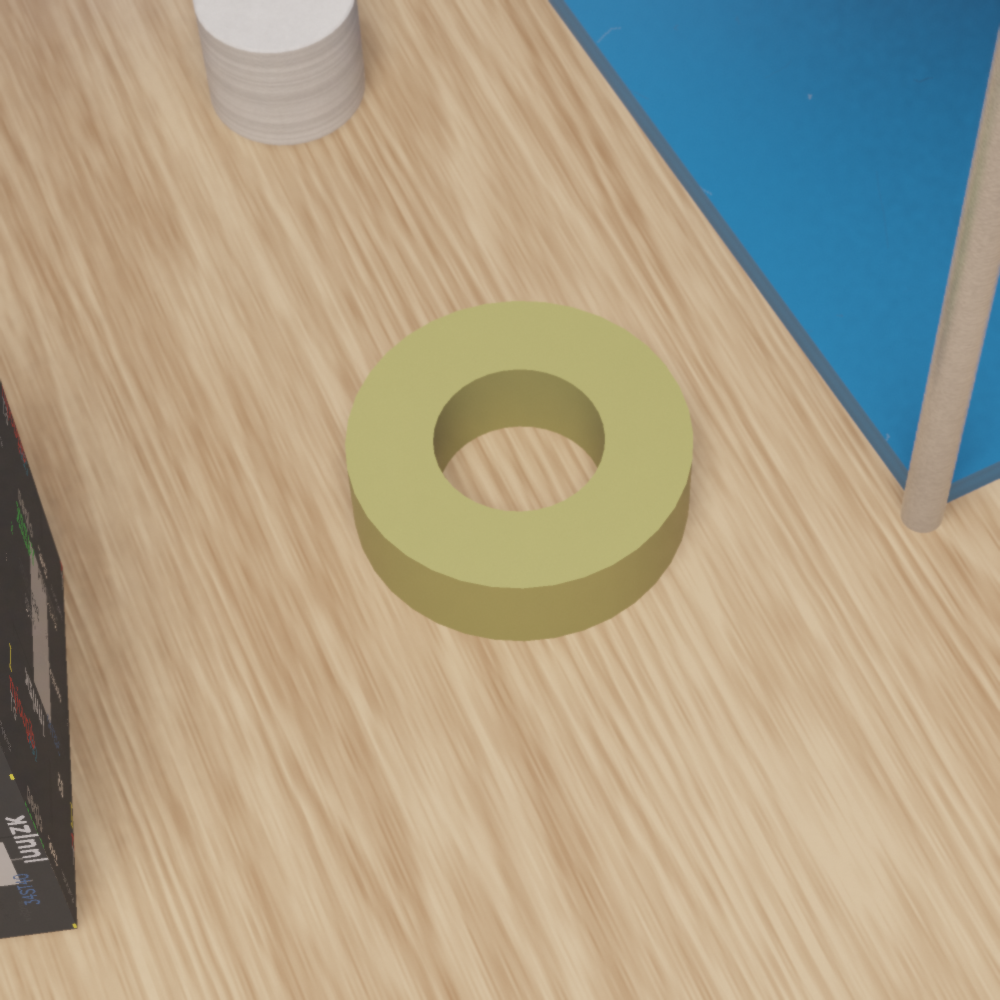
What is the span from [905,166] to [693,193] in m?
0.044

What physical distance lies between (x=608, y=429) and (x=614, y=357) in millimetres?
17

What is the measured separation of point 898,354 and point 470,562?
0.099m

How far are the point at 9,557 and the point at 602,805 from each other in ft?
0.373

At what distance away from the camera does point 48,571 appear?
17.60 inches

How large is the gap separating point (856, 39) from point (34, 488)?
20.5 cm

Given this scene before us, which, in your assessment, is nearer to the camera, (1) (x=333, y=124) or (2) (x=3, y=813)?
(2) (x=3, y=813)

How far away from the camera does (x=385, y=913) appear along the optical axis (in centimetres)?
42.9

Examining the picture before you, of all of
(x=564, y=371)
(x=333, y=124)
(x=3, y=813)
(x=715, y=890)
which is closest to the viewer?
(x=3, y=813)

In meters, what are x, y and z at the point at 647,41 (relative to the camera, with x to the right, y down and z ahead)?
(0.032, -0.098, 0.529)

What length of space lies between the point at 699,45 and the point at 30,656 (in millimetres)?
208

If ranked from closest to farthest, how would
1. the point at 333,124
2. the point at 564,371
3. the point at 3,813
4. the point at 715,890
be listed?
the point at 3,813 < the point at 715,890 < the point at 564,371 < the point at 333,124

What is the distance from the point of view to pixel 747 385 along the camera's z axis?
48.8 cm

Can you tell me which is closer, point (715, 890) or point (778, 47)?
point (715, 890)

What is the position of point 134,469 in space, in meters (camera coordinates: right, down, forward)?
(-0.071, -0.006, 0.481)

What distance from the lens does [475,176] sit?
519 millimetres

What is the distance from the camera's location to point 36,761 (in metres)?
0.404

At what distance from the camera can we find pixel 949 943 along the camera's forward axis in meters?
0.423

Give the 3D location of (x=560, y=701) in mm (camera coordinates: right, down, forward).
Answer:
(11, 37, 450)

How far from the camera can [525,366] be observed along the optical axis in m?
0.468

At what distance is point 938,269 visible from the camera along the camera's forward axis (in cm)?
49.4

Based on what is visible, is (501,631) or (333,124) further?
(333,124)

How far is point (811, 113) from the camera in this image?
0.517m
